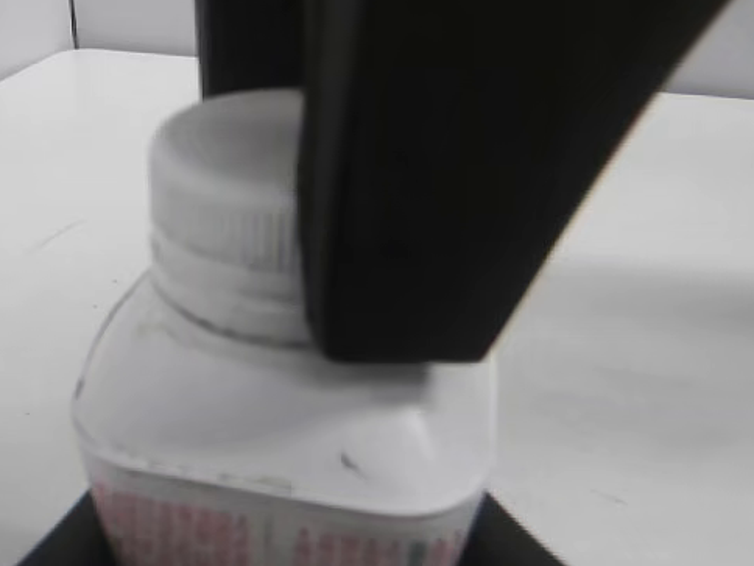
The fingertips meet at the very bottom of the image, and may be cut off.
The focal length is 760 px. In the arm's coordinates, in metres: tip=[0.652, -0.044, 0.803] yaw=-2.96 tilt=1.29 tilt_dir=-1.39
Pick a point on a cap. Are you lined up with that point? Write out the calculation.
Cap: pixel (221, 198)
Going straight down, the gripper lands at: (284, 539)
Offset right in the picture ≈ -0.007 m
Offset up in the picture ≈ 0.001 m
Picture right, in the arm's axes = (cos(yaw), sin(yaw)) = (cos(-2.96), sin(-2.96)) = (-0.984, -0.181)
Picture up, in the arm's axes = (-sin(yaw), cos(yaw)) = (0.181, -0.984)
Move = offset right * picture right + offset up * picture up = -0.007 * (-0.984, -0.181) + 0.001 * (0.181, -0.984) = (0.007, 0.000) m
New position = tip + move = (0.652, -0.044) + (0.007, 0.000) = (0.659, -0.044) m
Distance to move = sqrt(0.007^2 + 0.000^2) = 0.007 m
Lined up (within 0.02 m)? 0.007 < 0.02, so yes
